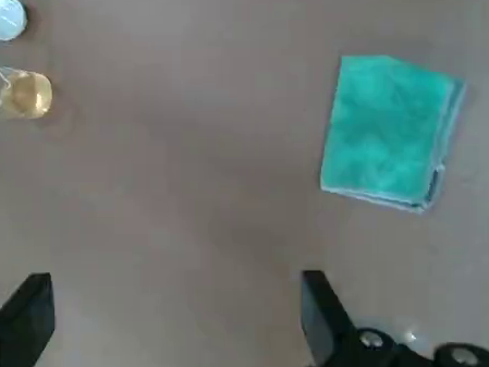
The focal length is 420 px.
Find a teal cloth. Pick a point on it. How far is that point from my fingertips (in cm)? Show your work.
Where the fingertips would meet: pixel (180, 273), depth ≈ 15.6 cm
Teal cloth: pixel (394, 112), depth ≈ 42.5 cm
Ahead = object depth − fingertip depth = 42.5 − 15.6 = 26.9 cm
Right of the fingertips ≈ 20.1 cm
Down from the fingertips ≈ -6.8 cm
Total distance = √(ahead² + right² + down²) = √(26.9² + 20.1² + (-6.8)²) = 34.3 cm
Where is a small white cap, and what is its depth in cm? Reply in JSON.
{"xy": [8, 12], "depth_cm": 63.7}
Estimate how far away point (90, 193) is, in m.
0.60
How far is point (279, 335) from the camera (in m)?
0.49
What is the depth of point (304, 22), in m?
0.48
